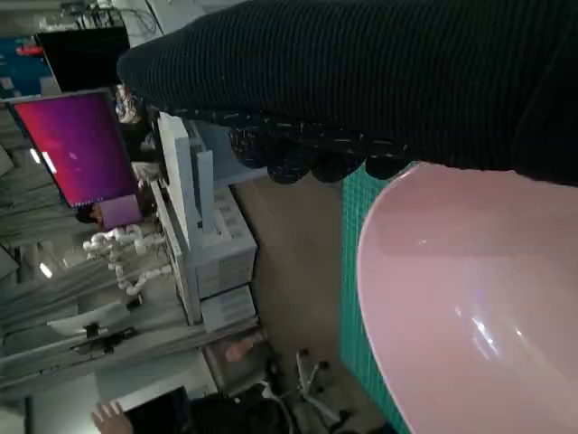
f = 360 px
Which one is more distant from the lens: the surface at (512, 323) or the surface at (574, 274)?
I'd go with the surface at (512, 323).
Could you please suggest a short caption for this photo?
Wrist view in a robotics workspace
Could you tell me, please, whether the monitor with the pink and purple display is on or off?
It is switched on.
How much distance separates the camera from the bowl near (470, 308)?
It's about 8.9 inches away.
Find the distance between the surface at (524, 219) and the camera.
Roughly 6.9 inches.
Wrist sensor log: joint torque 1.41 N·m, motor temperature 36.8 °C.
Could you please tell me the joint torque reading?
The joint torque is 1.41 N·m.
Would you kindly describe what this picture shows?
A black ribbed gripper or gloved hand reaches over a pink bowl on a green mat, with a sideways view of an office or lab with desks, monitors and a white robot arm behind it.
